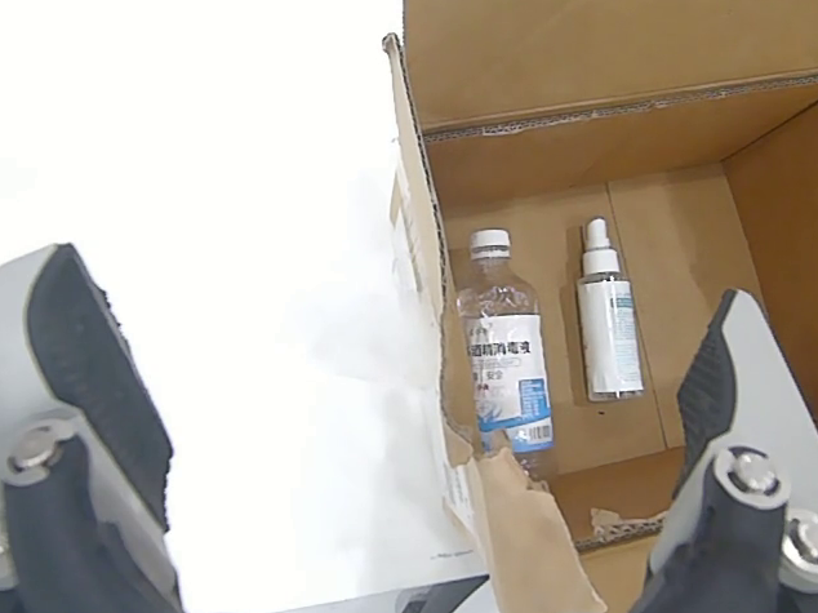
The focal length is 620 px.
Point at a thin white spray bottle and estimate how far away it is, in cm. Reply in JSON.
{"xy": [607, 316], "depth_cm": 45.7}
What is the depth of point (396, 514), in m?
0.459
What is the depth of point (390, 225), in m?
0.498
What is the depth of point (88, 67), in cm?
49.9
